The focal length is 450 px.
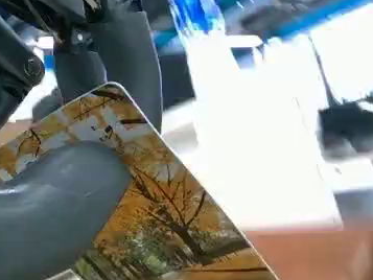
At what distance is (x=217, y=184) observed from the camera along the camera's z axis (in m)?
0.511

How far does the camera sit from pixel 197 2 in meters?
0.601

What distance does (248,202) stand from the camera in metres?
0.536

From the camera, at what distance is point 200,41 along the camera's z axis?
60.6 centimetres
